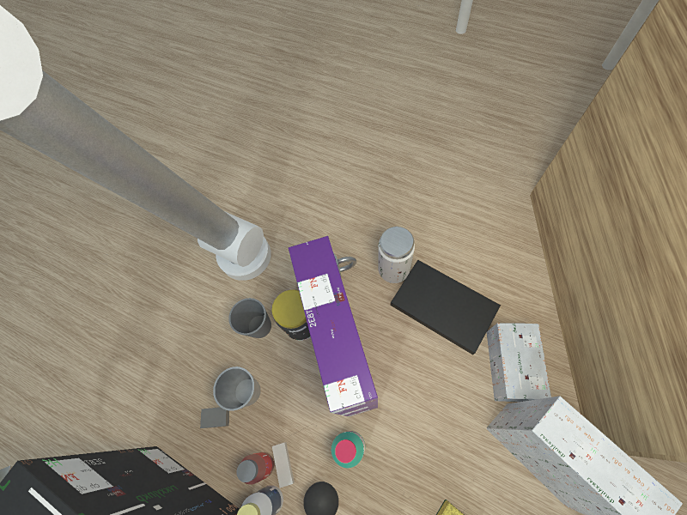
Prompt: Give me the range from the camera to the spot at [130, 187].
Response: The distance between the camera and the spot at [130, 187] comes out to 17.8 inches.

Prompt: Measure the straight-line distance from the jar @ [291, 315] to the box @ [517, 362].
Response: The jar @ [291, 315] and the box @ [517, 362] sit about 15.1 inches from each other.

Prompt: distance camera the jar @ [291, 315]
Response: Judging by eye, the jar @ [291, 315] is 26.0 inches from the camera.

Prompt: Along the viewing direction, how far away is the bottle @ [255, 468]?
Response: The camera is separated from the bottle @ [255, 468] by 23.2 inches.

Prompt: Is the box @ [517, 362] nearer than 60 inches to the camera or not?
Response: Yep

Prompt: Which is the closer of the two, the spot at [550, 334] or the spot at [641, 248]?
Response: Weighing the spot at [550, 334] against the spot at [641, 248] for camera distance, the nearer is the spot at [641, 248].

